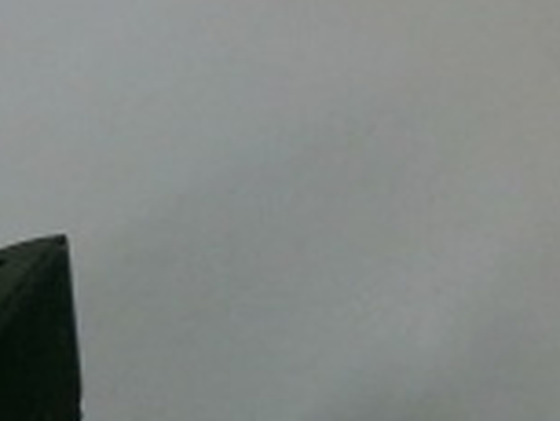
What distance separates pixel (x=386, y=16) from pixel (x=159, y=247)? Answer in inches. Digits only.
3.2
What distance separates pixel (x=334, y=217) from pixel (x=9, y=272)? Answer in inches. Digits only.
3.7
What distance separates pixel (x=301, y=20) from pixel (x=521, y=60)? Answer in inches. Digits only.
2.2
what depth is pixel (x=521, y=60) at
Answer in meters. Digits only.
0.185
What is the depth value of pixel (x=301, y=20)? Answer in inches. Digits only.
7.9
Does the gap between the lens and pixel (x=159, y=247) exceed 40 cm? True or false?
False
